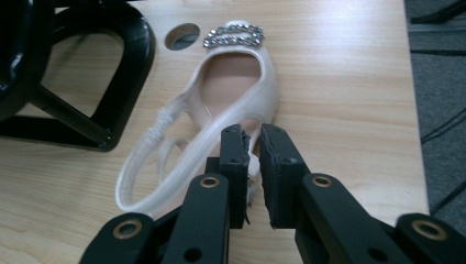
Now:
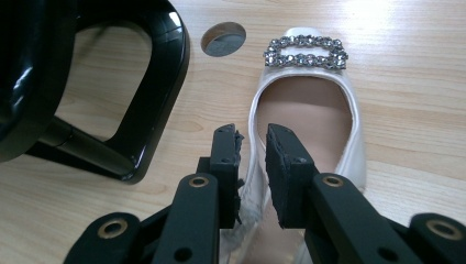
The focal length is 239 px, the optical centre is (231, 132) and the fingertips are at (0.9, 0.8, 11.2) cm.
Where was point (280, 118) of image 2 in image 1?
[219, 88]
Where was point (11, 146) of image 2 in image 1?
[8, 105]
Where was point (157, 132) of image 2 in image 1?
[127, 111]
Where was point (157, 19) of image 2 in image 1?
[128, 24]
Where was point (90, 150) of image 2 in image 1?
[70, 116]
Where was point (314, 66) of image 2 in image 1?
[237, 44]
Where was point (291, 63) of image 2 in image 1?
[221, 43]
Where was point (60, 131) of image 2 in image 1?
[45, 97]
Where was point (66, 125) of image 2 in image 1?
[50, 94]
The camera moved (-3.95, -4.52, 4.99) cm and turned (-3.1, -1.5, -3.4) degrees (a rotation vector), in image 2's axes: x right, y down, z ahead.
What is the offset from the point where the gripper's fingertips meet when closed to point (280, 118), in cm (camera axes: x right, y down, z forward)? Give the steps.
In image 1: (219, 88)
Lens distortion: small
Without the rotation = (219, 88) rotated by (3.1, 1.5, 3.4) degrees = (228, 74)
Parallax in x = 228 - 280 = -52 px
Pixels from centre = 228 - 231 = -3 px
Depth = (focal length * move right - pixels from centre * move ahead) / parallax = (239 * (-3.95) - (-3) * 4.99) / (-52) = (-944.05 - (-14.97)) / (-52) = -929.08 / (-52) = 17.9 cm
Right of the camera = (x - centre x) * depth / focal length = (280 - 231) * 17.9 / 239 = 3.7 cm
Down from the camera = (y - centre y) * depth / focal length = (118 - 132) * 17.9 / 239 = -1.0 cm
Offset = (right, down, depth) - fingertips = (3.7, -1.0, 17.9) - (0.9, 0.8, 11.2) = (2.8, -1.8, 6.7) cm
Between the fingers? no
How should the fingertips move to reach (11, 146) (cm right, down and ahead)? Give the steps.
In image 1: (8, 105)
Lens distortion: small
Without the rotation = (8, 105) rotated by (3.1, 1.5, 3.4) degrees = (20, 80)
Parallax in y = 80 - 146 = -66 px
Pixels from centre = 80 - 132 = -52 px
Depth = (focal length * move down - pixels from centre * move ahead) / parallax = (239 * (-4.52) - (-52) * 4.99) / (-66) = (-1080.28 - (-259.48)) / (-66) = -820.8 / (-66) = 12.4 cm
Right of the camera = (x - centre x) * depth / focal length = (11 - 231) * 12.4 / 239 = -11.4 cm
Down from the camera = (y - centre y) * depth / focal length = (146 - 132) * 12.4 / 239 = 0.7 cm
Offset = (right, down, depth) - fingertips = (-11.4, 0.7, 12.4) - (0.9, 0.8, 11.2) = (-12.3, -0.1, 1.2) cm
Between the fingers? no
